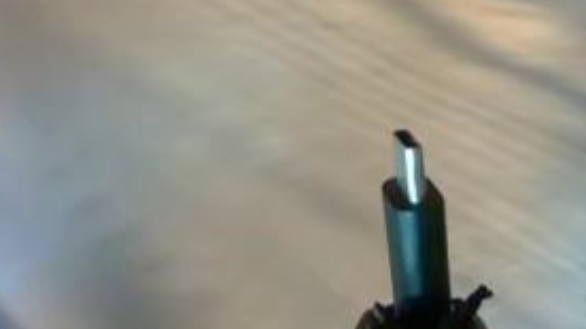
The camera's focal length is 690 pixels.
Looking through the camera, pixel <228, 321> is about 29.2 cm away.
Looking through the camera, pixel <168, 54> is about 24.0 cm away.
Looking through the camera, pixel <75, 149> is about 34.7 cm away.
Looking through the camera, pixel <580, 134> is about 12.6 cm away.
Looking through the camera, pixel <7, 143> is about 42.7 cm away.
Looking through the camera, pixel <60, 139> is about 35.7 cm away.
